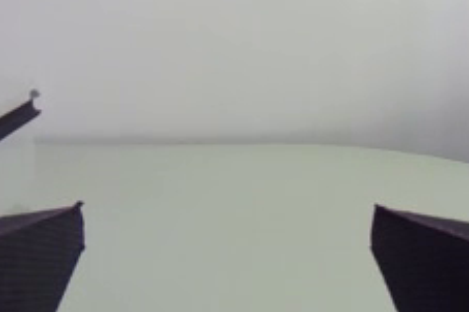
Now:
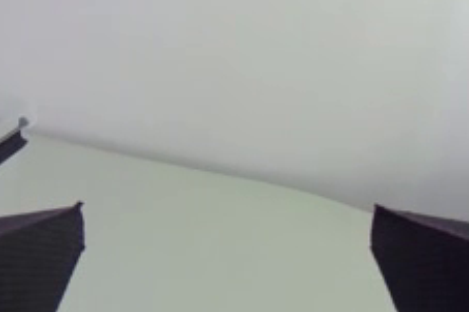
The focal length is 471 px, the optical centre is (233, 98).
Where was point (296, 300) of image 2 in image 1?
[336, 231]
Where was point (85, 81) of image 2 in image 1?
[88, 80]
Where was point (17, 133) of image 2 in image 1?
[30, 103]
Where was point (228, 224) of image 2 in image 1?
[253, 181]
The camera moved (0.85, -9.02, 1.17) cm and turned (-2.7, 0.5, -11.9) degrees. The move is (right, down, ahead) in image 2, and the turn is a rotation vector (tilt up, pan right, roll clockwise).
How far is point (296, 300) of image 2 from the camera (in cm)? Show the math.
Match in image 1: (336, 231)
Lens distortion: too large to triangulate
Depth by eye ≈ 52.0 cm
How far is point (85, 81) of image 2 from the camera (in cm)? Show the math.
Match in image 1: (88, 80)
Lens distortion: too large to triangulate
Depth by eye ≈ 76.8 cm
